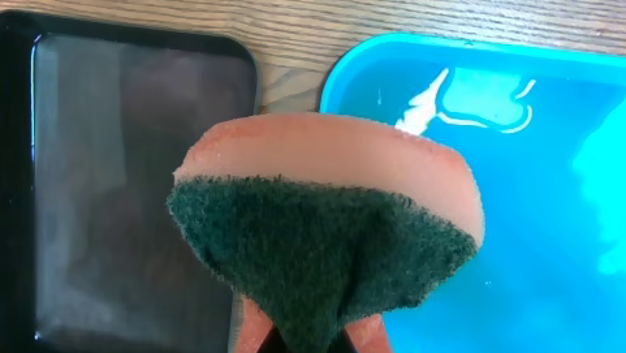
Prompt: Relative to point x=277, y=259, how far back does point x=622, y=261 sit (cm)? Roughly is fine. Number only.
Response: 22

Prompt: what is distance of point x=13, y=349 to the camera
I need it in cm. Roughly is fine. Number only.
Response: 33

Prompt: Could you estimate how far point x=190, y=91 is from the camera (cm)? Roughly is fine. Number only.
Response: 30

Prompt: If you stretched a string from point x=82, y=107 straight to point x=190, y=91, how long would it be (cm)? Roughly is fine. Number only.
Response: 9

